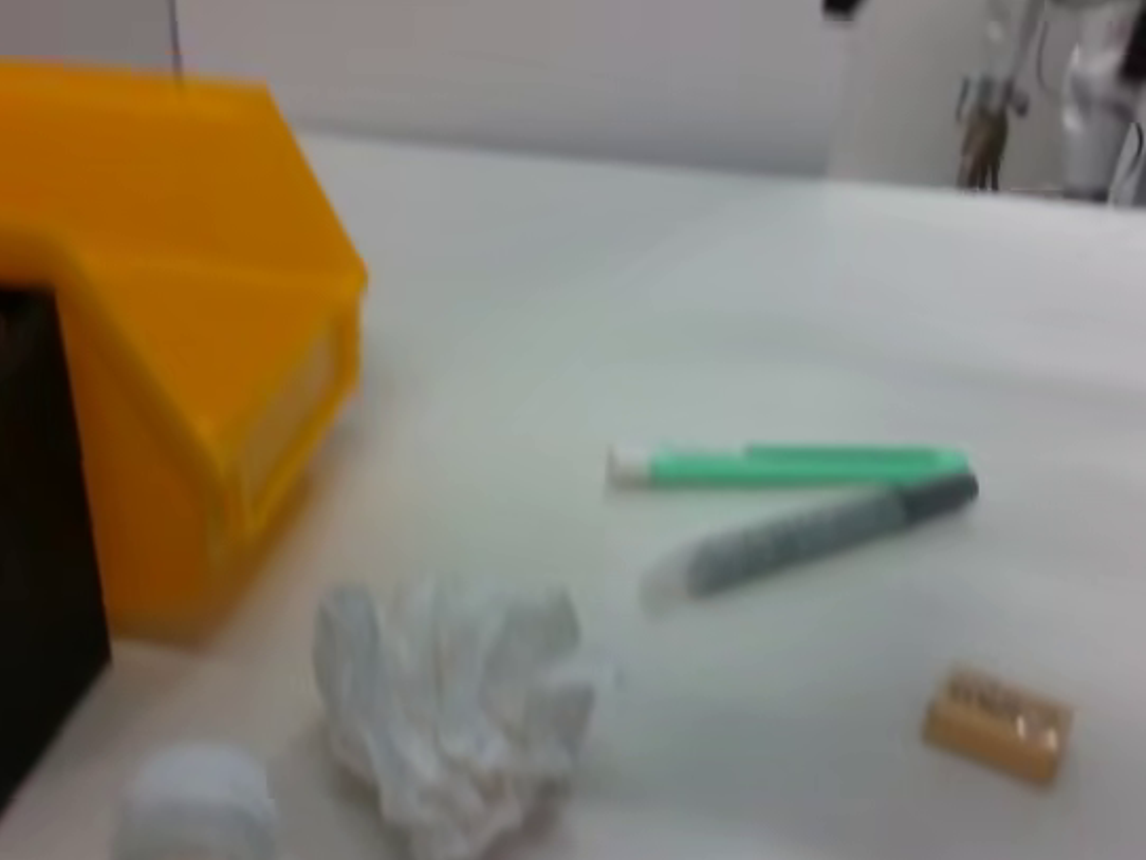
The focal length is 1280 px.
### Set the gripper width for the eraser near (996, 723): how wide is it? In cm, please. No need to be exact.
2

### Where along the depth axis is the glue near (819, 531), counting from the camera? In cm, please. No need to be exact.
41

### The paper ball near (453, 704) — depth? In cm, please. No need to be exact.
30

